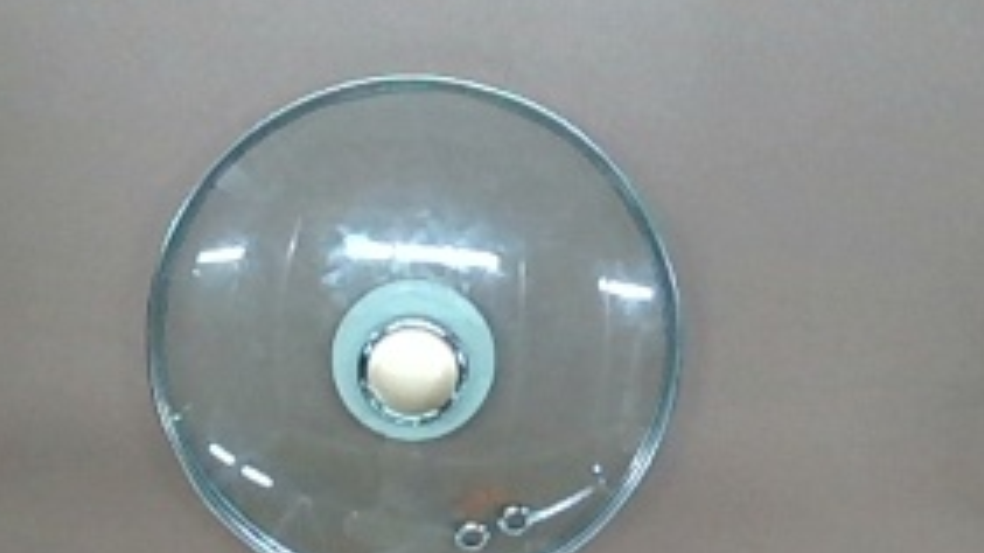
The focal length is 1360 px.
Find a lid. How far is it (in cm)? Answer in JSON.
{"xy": [414, 341], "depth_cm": 56.9}
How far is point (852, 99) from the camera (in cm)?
58.3
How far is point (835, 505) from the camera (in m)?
0.619
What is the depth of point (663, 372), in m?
0.608
